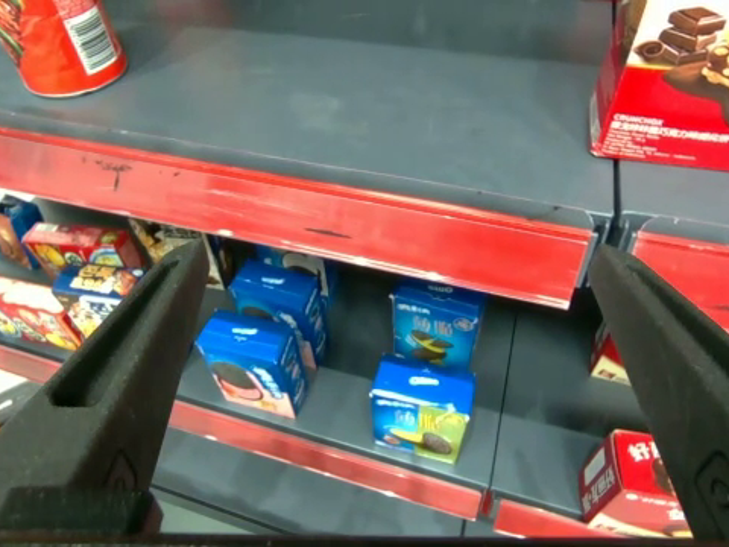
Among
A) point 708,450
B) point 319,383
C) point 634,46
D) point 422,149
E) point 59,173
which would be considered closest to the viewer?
point 708,450

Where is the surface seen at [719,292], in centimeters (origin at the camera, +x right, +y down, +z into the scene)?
(16.1, 0.9, 22.3)

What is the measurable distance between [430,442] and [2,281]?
0.578 meters

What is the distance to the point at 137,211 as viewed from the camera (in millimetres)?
308

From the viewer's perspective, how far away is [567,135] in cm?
27.0

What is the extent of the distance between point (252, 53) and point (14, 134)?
16.3 cm

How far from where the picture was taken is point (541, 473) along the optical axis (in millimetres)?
553

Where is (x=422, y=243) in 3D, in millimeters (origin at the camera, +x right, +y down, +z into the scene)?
(31, -15, 260)

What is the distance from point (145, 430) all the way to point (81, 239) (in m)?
0.709

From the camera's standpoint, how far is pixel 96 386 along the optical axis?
8.0cm

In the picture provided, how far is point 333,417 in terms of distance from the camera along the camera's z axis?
593 mm

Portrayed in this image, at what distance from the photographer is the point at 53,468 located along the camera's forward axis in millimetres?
65

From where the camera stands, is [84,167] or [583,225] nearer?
[583,225]

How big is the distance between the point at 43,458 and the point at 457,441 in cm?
49.5

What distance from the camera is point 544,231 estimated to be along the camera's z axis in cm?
23.5

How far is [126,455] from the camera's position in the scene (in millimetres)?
79

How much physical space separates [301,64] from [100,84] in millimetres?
136

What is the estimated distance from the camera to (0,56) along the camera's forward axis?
14.65 inches

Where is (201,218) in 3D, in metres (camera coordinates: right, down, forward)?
(-0.097, -0.033, 0.296)

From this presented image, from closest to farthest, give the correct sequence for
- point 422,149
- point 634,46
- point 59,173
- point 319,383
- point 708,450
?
point 708,450
point 634,46
point 422,149
point 59,173
point 319,383

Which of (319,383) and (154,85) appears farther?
(319,383)

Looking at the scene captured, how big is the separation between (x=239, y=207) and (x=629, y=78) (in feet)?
0.680
